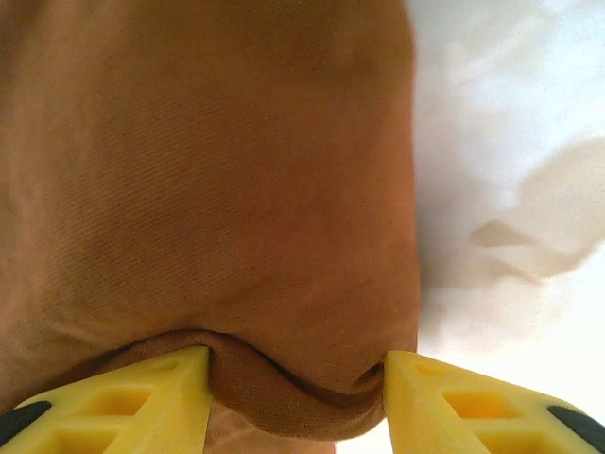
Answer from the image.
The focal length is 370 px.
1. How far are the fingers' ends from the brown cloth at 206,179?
5.2 cm
